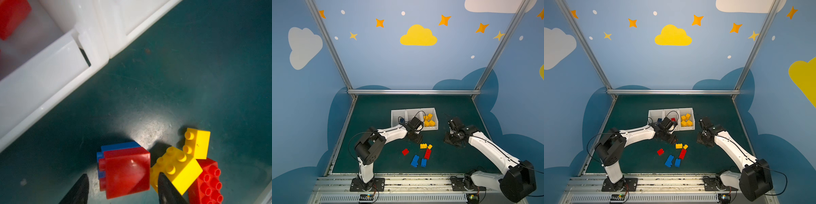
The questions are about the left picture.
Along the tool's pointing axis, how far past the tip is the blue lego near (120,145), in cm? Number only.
2.4
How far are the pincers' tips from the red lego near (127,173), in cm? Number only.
0.4
